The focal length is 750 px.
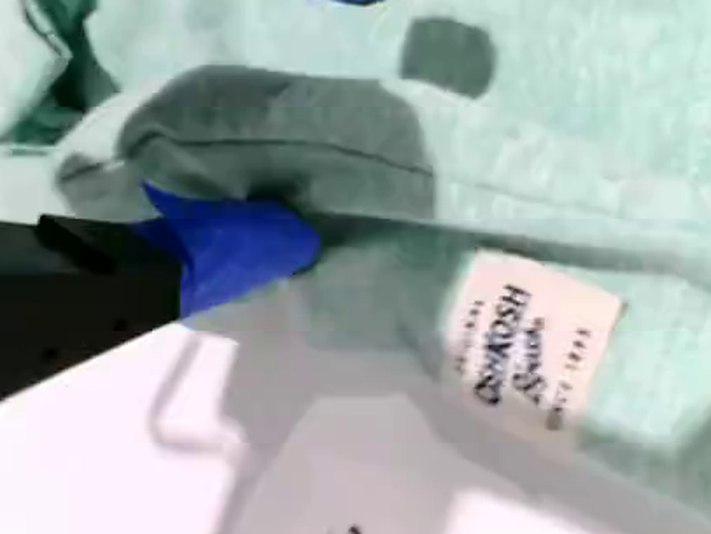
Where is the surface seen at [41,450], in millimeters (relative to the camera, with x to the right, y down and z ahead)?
(-81, 53, 201)

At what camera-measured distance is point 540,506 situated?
0.119m

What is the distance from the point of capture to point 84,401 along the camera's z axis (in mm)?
188

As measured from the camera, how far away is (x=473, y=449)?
4.87 inches

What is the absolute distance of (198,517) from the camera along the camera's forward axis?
16.7cm

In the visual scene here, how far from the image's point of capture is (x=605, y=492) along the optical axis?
112 millimetres

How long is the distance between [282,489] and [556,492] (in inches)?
2.28

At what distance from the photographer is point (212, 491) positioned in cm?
16.3

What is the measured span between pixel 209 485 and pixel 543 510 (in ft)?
0.251

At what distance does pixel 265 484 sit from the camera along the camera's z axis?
15.4 centimetres

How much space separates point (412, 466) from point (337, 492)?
19mm

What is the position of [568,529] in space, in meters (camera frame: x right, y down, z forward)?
(0.033, 0.044, 0.116)

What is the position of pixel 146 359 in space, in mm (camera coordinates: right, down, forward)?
(-47, 23, 173)

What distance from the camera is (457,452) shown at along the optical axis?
4.96 inches

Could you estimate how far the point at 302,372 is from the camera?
0.477ft

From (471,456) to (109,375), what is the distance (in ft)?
0.315
